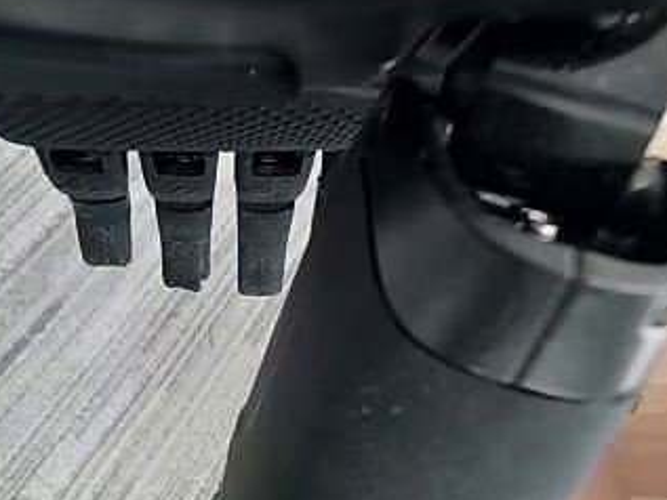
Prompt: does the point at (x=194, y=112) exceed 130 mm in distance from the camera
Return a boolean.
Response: False

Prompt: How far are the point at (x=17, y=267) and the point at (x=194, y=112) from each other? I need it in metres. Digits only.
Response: 0.622

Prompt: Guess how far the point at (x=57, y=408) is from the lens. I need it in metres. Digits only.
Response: 0.628

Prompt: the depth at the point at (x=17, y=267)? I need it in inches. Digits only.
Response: 24.5

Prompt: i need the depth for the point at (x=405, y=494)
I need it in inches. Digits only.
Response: 2.5

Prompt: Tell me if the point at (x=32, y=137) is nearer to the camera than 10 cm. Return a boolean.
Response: True

